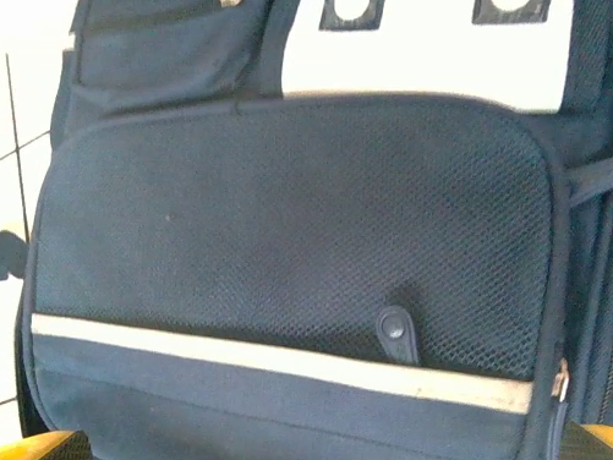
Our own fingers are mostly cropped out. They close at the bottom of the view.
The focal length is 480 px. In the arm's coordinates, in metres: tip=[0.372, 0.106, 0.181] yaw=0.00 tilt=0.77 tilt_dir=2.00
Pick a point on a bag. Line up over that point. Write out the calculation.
Bag: pixel (354, 215)
Spot straight below the gripper: (407, 424)
Error right in the image ~ -0.014 m
Error up in the image ~ 0.072 m
Image right, in the arm's axes = (cos(yaw), sin(yaw)) = (cos(0.00), sin(0.00)) = (1.000, 0.000)
Image up, in the arm's axes = (-sin(yaw), cos(yaw)) = (0.000, 1.000)
Move = error right * image right + error up * image up = -0.014 * (1.000, 0.000) + 0.072 * (0.000, 1.000) = (-0.014, 0.072) m
Target = tip + move = (0.372, 0.106) + (-0.014, 0.072) = (0.358, 0.178) m
Distance to move = sqrt((-0.014)**2 + 0.072**2) = 0.073 m
Already lined up (within 0.02 m)? 0.073 >= 0.02, so no
